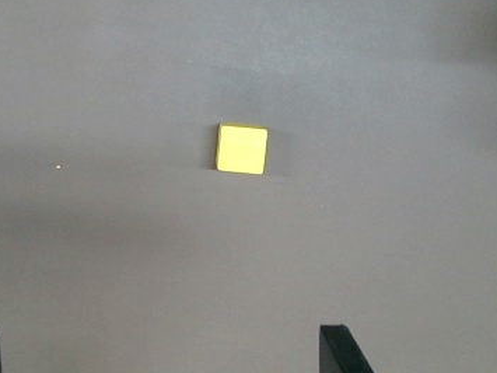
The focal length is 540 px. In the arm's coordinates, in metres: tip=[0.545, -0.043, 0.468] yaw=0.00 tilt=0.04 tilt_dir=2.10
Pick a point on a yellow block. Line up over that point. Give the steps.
Yellow block: at (241, 143)
Where the gripper would land: (192, 158)
Error right in the picture ≈ 0.054 m
Error up in the picture ≈ 0.021 m
Picture right, in the arm's axes = (cos(yaw), sin(yaw)) = (cos(0.00), sin(0.00)) = (1.000, 0.000)
Picture up, in the arm's axes = (-sin(yaw), cos(yaw)) = (0.000, 1.000)
Move = error right × picture right + error up × picture up = 0.054 × (1.000, 0.000) + 0.021 × (0.000, 1.000) = (0.054, 0.021) m
Target = tip + move = (0.545, -0.043) + (0.054, 0.021) = (0.599, -0.022) m
Length of the move = √(0.054² + 0.021²) = 0.058 m
Lined up already (within 0.02 m)? 0.058 ≥ 0.02, so no
